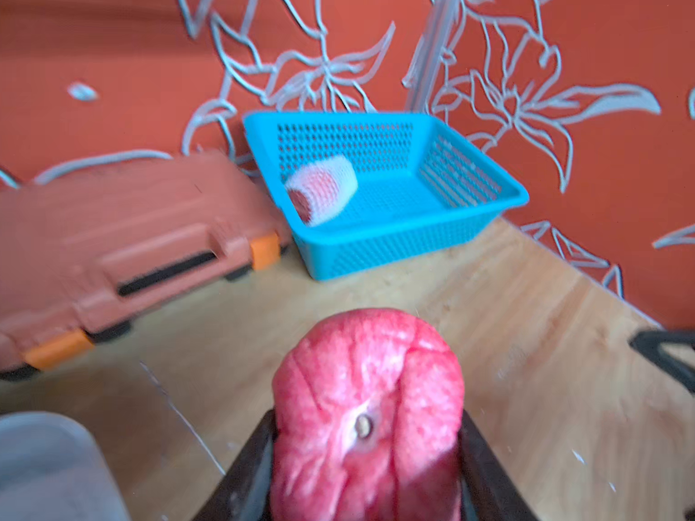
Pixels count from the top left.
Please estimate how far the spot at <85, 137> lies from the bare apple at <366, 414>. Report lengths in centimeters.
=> 44.3 cm
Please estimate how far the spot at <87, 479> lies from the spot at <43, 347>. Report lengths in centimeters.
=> 12.1 cm
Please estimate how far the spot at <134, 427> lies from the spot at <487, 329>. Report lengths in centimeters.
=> 37.3 cm
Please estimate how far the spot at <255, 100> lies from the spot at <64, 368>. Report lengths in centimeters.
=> 37.4 cm
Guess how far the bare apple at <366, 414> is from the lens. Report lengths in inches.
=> 3.1 in
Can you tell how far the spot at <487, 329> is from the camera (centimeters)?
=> 38.0 cm
